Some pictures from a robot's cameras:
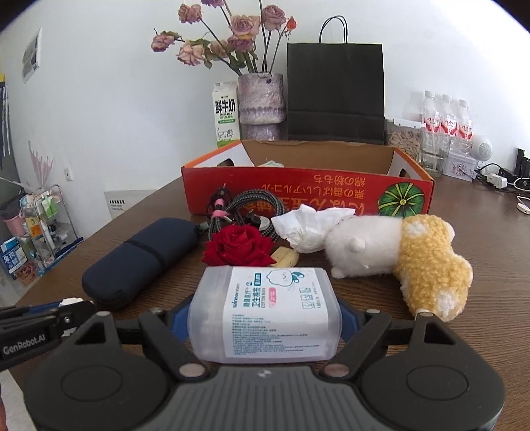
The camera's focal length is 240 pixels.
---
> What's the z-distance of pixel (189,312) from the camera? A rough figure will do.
5 inches.
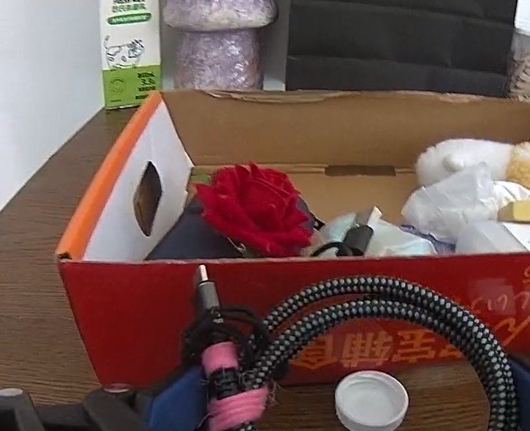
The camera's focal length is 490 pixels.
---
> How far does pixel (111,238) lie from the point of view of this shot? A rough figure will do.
8 inches.
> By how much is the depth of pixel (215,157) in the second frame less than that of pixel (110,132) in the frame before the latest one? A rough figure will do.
19 inches.
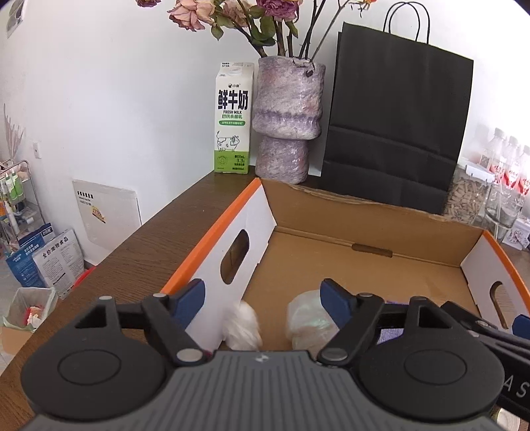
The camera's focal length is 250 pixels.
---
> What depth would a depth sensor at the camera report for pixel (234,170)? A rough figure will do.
20 inches.
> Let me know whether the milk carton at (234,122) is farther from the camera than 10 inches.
Yes.
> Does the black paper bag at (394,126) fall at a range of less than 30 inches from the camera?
Yes.
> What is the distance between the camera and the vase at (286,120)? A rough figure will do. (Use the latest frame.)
16 inches.
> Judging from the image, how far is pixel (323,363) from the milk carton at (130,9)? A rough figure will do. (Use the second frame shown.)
19 inches.
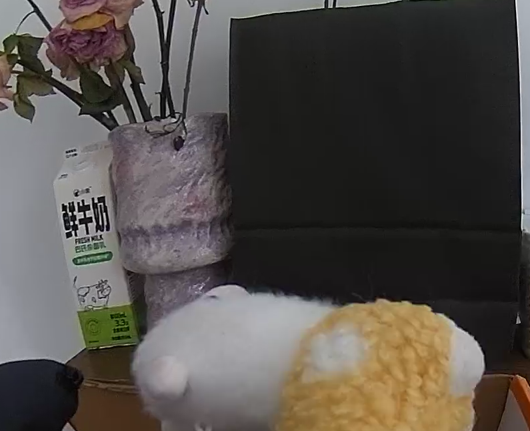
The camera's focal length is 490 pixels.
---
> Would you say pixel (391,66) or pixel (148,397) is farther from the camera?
Pixel (391,66).
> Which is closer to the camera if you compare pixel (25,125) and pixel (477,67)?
Pixel (477,67).
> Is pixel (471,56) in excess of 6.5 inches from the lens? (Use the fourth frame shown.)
Yes.
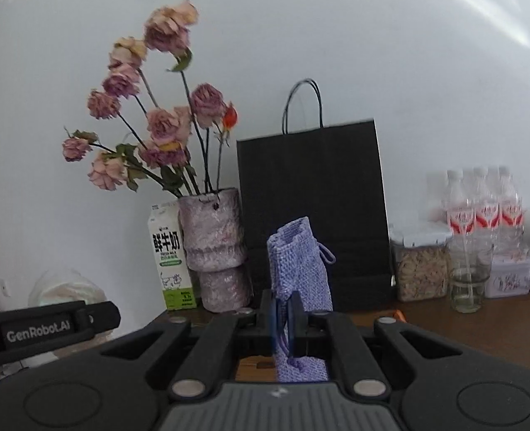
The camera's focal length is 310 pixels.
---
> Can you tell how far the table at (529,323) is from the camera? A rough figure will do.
12 inches.
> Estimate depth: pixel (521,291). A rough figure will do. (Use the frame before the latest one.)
16 inches.
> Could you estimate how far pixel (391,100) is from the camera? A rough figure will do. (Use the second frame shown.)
15 inches.
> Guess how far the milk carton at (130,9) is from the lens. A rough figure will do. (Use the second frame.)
20 inches.
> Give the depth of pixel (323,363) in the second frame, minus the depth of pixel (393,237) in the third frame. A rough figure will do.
-3 inches.
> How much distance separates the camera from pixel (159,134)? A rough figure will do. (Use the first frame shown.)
33 inches.
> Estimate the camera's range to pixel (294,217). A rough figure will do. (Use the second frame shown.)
9 inches.
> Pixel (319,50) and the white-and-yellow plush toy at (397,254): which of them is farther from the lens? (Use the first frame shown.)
Pixel (319,50).
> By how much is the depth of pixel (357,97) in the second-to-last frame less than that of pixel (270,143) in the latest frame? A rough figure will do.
5 inches.
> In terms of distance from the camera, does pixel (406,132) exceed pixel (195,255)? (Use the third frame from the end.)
Yes.
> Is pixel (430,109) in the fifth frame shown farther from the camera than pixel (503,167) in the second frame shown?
Yes.
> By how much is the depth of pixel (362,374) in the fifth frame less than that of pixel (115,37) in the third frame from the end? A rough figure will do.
17 inches.
